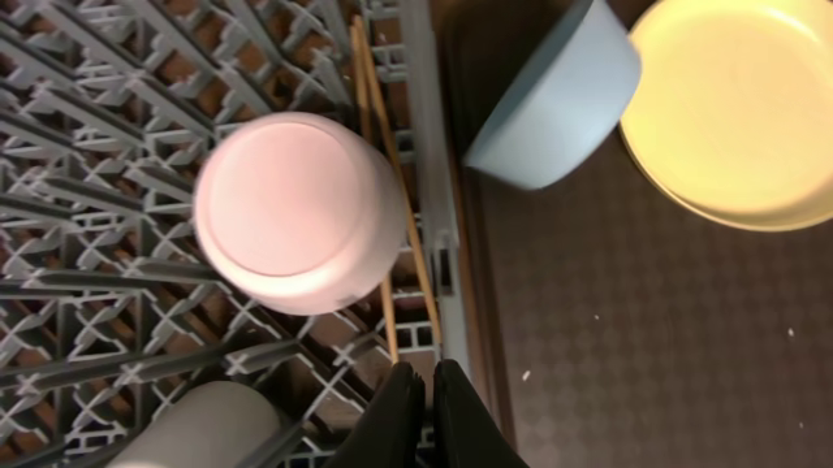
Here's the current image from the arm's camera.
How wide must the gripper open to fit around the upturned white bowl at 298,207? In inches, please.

Around 4.2 in.

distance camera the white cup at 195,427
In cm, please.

Around 22.0 cm.

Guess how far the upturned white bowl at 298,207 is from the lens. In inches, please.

Around 8.1 in.

